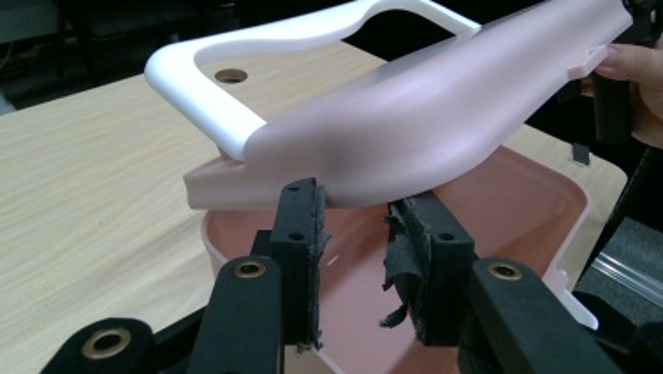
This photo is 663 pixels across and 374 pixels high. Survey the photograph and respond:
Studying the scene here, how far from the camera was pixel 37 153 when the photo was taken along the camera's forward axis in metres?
0.412

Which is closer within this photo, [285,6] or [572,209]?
[572,209]

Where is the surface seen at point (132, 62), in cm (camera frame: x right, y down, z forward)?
(-98.8, -62.1, 187.0)

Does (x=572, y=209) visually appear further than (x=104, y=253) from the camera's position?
No

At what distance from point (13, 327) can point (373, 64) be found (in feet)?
1.942

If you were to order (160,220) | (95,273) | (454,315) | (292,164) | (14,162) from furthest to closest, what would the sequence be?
(14,162) → (160,220) → (95,273) → (292,164) → (454,315)

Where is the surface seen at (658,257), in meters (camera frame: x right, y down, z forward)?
(1.045, 0.225, 1.235)

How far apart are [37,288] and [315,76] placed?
460mm

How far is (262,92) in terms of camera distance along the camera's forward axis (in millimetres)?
560

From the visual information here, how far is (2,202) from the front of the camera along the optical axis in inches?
14.04

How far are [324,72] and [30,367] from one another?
524mm

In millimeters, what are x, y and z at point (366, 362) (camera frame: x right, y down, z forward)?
(26, 131, 283)

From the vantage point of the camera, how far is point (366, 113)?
0.300 feet

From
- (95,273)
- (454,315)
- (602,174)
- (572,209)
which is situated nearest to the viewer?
(454,315)

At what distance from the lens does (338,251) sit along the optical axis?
1.170ft

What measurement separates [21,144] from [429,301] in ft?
1.674

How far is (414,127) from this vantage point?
90 millimetres

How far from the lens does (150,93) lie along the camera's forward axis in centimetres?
52.6

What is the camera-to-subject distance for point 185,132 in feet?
1.540

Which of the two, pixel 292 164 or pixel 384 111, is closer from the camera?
pixel 384 111

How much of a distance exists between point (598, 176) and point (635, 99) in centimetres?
20.7

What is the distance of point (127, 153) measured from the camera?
1.404 feet

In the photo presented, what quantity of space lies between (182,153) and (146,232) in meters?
0.120
